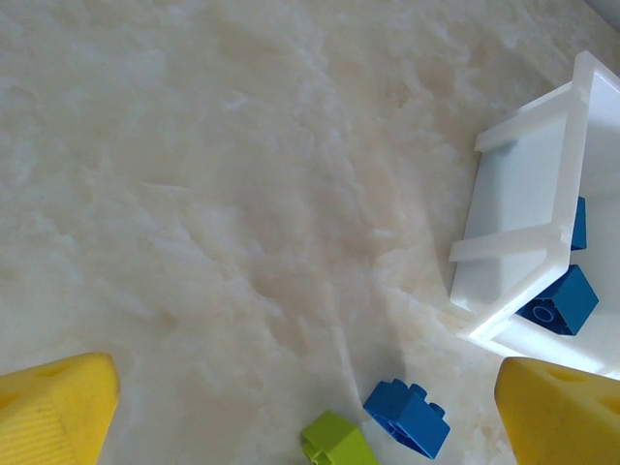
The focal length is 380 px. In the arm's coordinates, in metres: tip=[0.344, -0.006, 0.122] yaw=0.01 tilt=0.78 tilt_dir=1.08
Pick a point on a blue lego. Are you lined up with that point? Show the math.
Blue lego: pixel (414, 421)
Spot straight below the gripper: (212, 345)
Error right in the image ≈ 0.097 m
Error up in the image ≈ -0.038 m
Image right, in the arm's axes = (cos(yaw), sin(yaw)) = (cos(0.01), sin(0.01)) = (1.000, 0.010)
Image up, in the arm's axes = (-sin(yaw), cos(yaw)) = (-0.010, 1.000)
Move = error right * image right + error up * image up = 0.097 * (1.000, 0.010) + (-0.038) * (-0.010, 1.000) = (0.097, -0.037) m
New position = tip + move = (0.344, -0.006) + (0.097, -0.037) = (0.441, -0.043) m
Distance to move = sqrt(0.097^2 + (-0.037)^2) = 0.104 m
Lined up (within 0.02 m)? 0.104 >= 0.02, so no
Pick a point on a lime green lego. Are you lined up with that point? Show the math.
Lime green lego: pixel (332, 440)
Spot straight below the gripper: (212, 345)
Error right in the image ≈ 0.054 m
Error up in the image ≈ -0.044 m
Image right, in the arm's axes = (cos(yaw), sin(yaw)) = (cos(0.01), sin(0.01)) = (1.000, 0.010)
Image up, in the arm's axes = (-sin(yaw), cos(yaw)) = (-0.010, 1.000)
Move = error right * image right + error up * image up = 0.054 * (1.000, 0.010) + (-0.044) * (-0.010, 1.000) = (0.054, -0.043) m
New position = tip + move = (0.344, -0.006) + (0.054, -0.043) = (0.398, -0.049) m
Distance to move = sqrt(0.054^2 + (-0.043)^2) = 0.069 m
Lined up (within 0.02 m)? 0.069 >= 0.02, so no
